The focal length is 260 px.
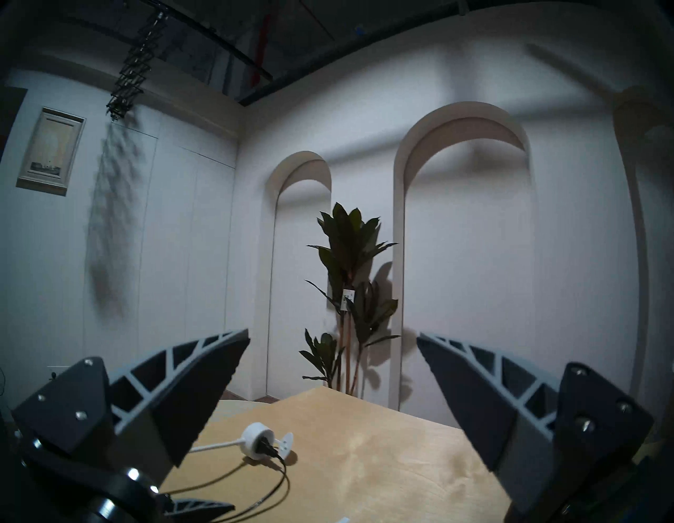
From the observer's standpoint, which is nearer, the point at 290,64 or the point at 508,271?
the point at 508,271

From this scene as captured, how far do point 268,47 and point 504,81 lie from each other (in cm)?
261.7

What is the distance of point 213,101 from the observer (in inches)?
92.52

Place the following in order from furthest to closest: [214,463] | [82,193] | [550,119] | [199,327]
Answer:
[199,327], [82,193], [550,119], [214,463]

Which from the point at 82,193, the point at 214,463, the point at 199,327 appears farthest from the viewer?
the point at 199,327

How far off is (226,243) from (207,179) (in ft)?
2.106

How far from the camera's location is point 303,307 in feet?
6.992

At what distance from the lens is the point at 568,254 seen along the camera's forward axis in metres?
1.075

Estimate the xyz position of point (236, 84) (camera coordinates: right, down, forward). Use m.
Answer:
(-1.149, -2.074, 2.774)

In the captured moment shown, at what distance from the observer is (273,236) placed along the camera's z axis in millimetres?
2428

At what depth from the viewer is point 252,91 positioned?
8.636ft

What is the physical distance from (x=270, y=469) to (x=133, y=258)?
205.4cm

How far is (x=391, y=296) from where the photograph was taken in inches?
60.56

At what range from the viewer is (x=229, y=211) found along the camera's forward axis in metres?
2.542

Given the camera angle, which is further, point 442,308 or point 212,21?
point 212,21

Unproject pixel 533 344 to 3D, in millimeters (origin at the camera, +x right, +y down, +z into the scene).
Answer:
(1076, 456, 1230)

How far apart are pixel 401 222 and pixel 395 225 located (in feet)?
0.343

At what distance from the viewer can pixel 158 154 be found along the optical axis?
196.2 cm

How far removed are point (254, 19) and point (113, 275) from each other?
9.736 ft

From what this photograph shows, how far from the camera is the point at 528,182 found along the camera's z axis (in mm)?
1347

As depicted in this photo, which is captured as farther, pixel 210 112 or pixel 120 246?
pixel 210 112

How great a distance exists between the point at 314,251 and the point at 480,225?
4.081 feet

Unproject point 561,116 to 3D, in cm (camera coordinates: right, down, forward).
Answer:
(124.6, -77.8, 111.8)
